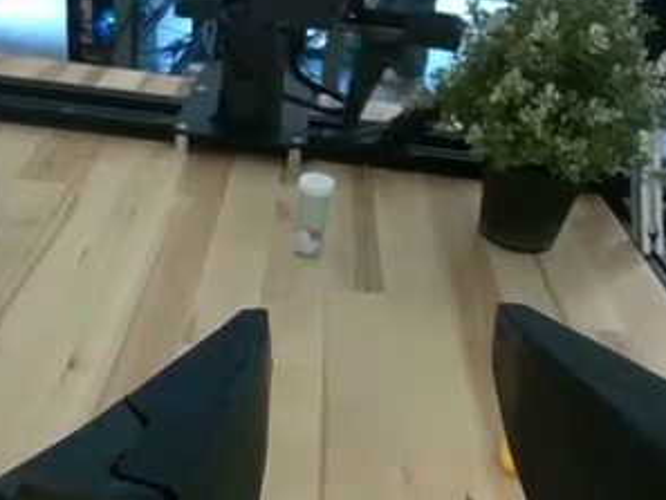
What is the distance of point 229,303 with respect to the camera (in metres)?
0.49

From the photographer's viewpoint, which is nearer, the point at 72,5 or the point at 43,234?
the point at 43,234

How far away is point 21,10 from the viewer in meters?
3.39

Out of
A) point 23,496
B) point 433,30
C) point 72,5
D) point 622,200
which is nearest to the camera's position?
point 23,496

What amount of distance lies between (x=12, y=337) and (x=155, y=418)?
406mm

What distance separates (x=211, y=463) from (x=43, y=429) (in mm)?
346

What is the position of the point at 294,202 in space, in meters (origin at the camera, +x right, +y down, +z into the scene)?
(-0.033, -0.041, 0.627)

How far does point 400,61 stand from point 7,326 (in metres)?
0.29

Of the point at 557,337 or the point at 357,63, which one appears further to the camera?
the point at 357,63

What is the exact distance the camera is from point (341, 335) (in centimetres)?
48.3

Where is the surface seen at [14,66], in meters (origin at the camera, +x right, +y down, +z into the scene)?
(-0.365, -0.211, 0.810)

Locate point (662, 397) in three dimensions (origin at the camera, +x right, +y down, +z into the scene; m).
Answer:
(0.034, 0.015, 0.076)

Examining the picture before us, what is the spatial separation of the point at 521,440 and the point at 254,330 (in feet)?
0.12

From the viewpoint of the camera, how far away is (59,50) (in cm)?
300.3

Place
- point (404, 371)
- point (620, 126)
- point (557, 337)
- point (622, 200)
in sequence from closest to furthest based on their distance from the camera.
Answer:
1. point (557, 337)
2. point (404, 371)
3. point (620, 126)
4. point (622, 200)

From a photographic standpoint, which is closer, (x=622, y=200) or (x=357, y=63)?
(x=357, y=63)

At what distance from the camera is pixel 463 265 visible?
0.58m

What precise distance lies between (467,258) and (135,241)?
0.26m

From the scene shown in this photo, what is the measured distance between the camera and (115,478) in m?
0.06

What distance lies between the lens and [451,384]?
1.498 ft

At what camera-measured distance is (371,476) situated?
0.39 m

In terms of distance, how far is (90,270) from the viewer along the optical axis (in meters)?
0.51

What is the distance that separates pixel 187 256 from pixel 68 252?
0.277 ft
